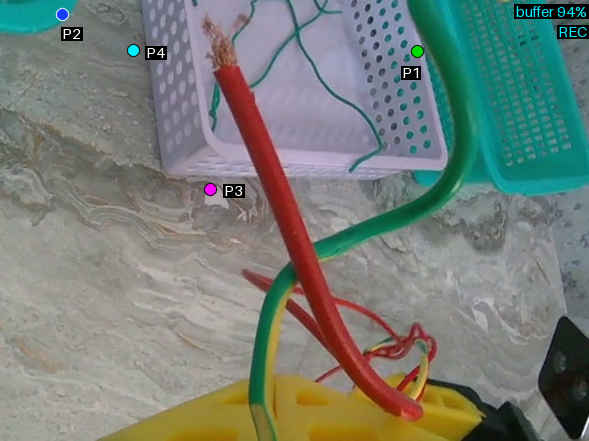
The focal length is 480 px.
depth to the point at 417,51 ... 459 mm
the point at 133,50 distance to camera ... 357 mm
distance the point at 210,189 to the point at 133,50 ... 120 mm
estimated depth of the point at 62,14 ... 218 mm
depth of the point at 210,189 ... 373 mm
